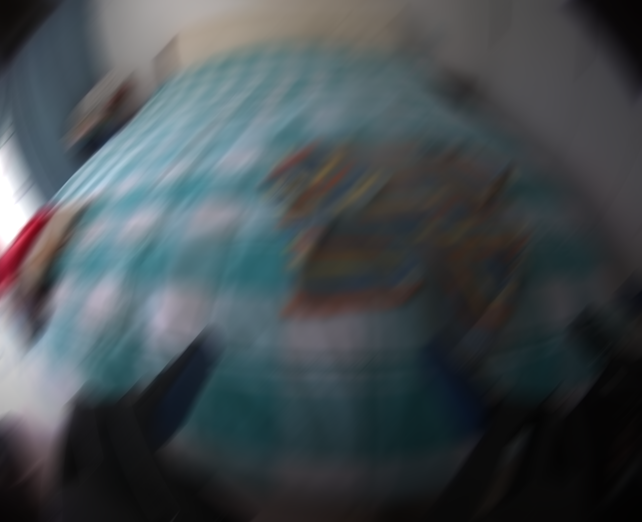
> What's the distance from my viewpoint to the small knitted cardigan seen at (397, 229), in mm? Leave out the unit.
303
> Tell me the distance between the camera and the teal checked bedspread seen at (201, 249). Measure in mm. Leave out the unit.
315
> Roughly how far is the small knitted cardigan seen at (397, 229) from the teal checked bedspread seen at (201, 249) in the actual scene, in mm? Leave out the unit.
264
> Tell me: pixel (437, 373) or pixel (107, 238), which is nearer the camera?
pixel (437, 373)
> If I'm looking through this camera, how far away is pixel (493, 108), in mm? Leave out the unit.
1146
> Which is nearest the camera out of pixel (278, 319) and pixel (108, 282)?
pixel (278, 319)
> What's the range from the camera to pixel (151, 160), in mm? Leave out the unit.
533
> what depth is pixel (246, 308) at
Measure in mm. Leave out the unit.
258
